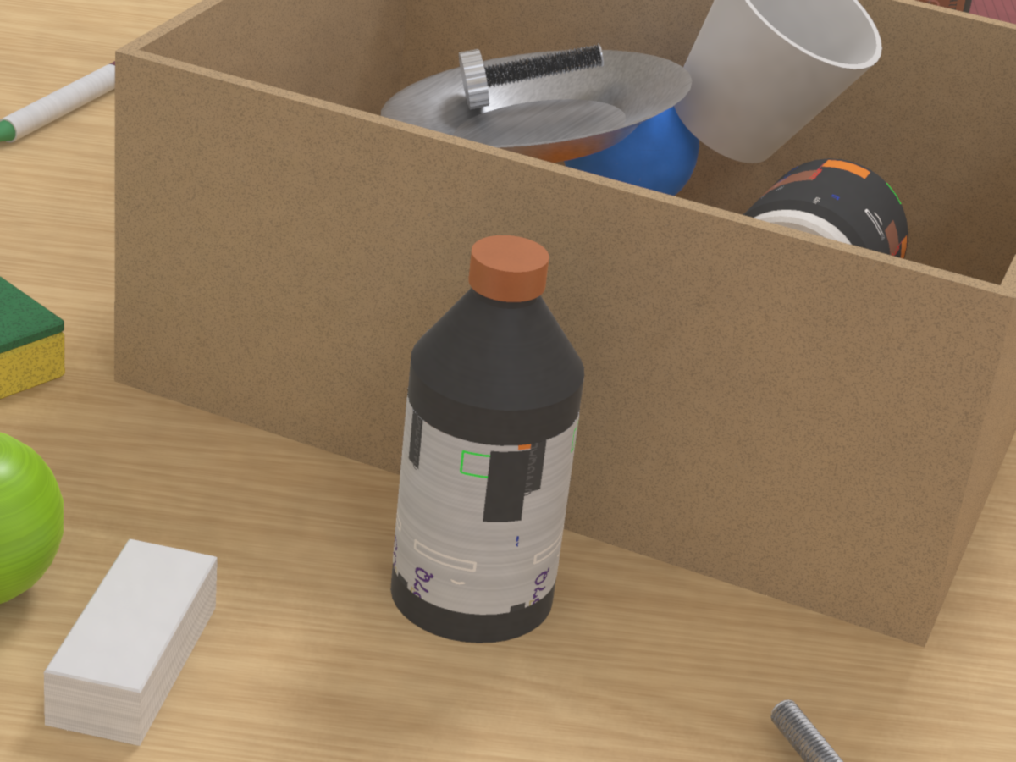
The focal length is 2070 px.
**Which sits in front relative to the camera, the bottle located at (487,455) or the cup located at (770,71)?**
the bottle

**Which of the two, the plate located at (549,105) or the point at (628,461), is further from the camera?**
the plate located at (549,105)

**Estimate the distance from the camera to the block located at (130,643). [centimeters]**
78.5 centimeters

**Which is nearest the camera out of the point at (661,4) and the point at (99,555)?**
the point at (99,555)

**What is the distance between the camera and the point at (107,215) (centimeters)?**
113.8 centimeters

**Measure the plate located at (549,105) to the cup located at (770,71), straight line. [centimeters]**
11.8 centimeters

